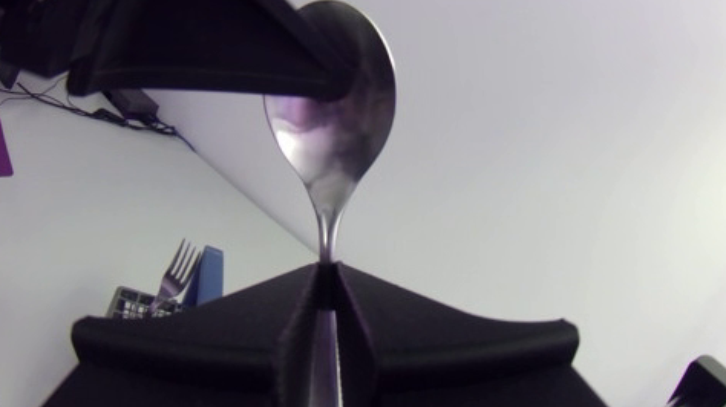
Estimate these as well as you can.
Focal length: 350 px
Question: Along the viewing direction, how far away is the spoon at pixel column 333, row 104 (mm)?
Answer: 107

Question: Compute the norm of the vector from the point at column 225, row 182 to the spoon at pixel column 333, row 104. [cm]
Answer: 83.5

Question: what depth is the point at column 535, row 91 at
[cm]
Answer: 61.6

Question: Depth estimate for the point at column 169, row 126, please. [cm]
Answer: 91.1

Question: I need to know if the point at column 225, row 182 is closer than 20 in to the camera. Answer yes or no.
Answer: no

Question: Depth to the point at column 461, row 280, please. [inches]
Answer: 28.1

